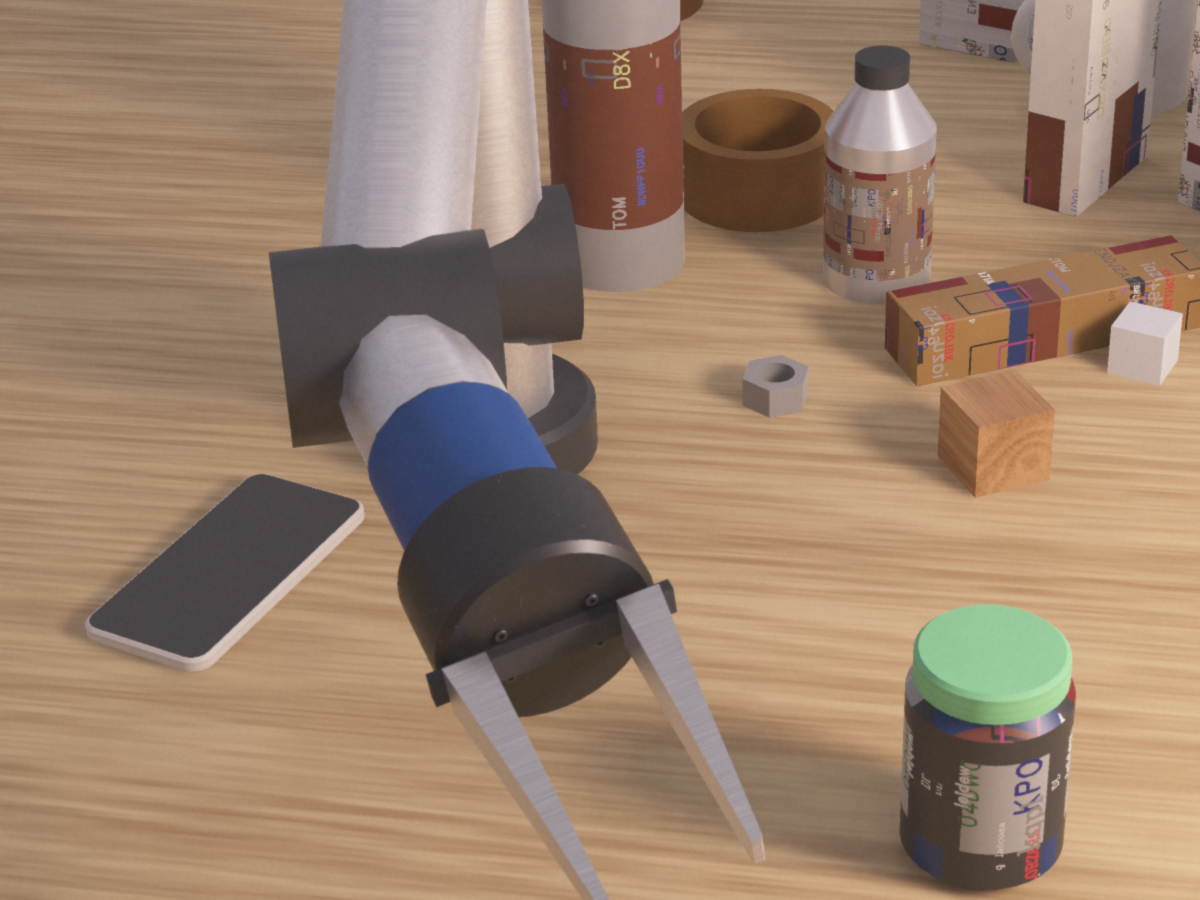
Q: Where along the depth axis is the nut @ (775,386), counting from the camera in feet? Roughly is fine. Leave out the unit.
A: 4
Q: How far would I have to move to get from the nut @ (775,386) to the phone @ (225,572) in a straight line in feet? Roughly is fine. Leave out the unit.
A: 1
Q: Tell me the distance from the viewpoint to the phone @ (225,572). Answer in feet. Roughly is fine. Leave out the unit.
A: 4
Q: Which one is closer to the lens, the point at (591,596) or the bottle @ (878,182), in this image?
A: point at (591,596)
Q: How far into the scene is the point at (872,195), counting from the camera in feet? Roughly is fine. Leave out the unit.
A: 5
